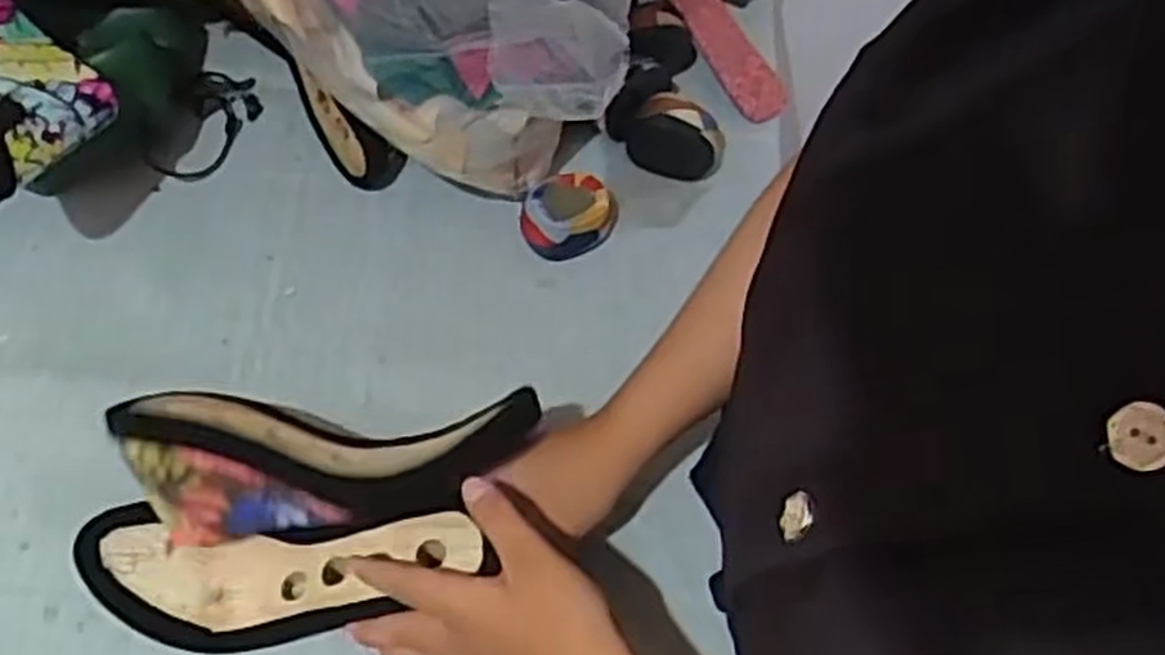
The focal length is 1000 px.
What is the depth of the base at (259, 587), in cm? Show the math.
Edge pixels: (74, 560), (494, 571)
True size ~ 23.2 cm
Apparent size = sqrt((494 - 74)**2 + (571 - 560)**2) = 420 px
Depth = focal length * true size / apparent size = 1000 * 23.2 / 420 = 55.2 cm
